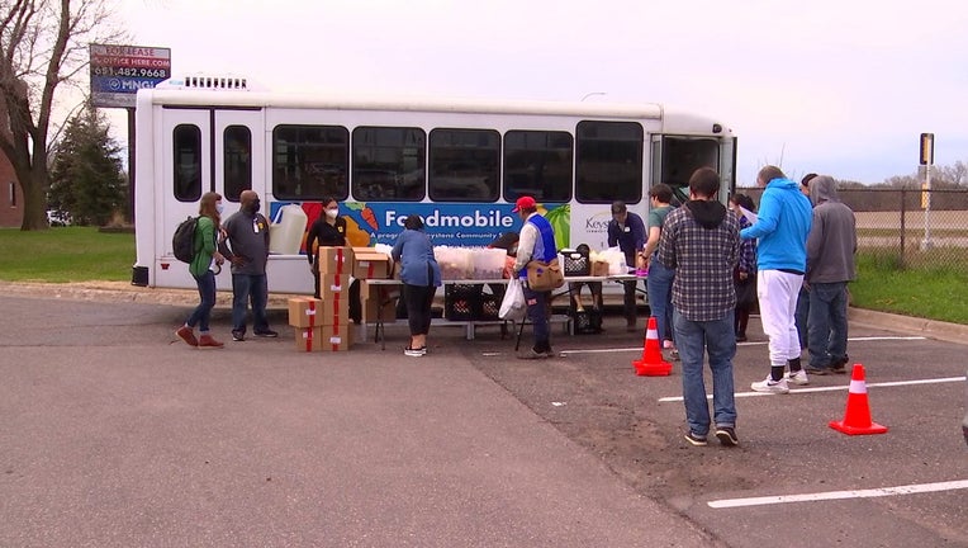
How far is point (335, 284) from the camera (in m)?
10.648
